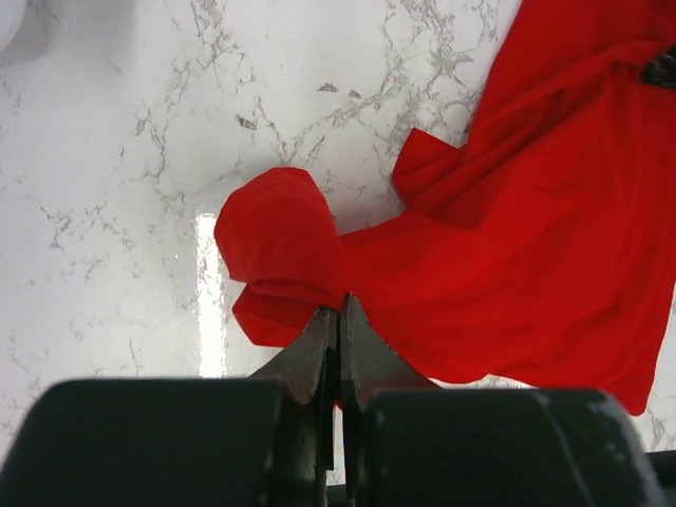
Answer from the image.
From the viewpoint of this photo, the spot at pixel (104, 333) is 28.9 centimeters away.
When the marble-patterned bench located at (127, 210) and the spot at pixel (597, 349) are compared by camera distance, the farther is the spot at pixel (597, 349).
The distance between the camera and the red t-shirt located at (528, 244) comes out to 30.4 centimeters.
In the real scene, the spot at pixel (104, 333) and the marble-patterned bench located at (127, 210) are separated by 8.8 centimeters, point to point.
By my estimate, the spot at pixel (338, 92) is 29.9 centimeters from the camera.
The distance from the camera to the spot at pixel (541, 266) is 30.9 centimeters.
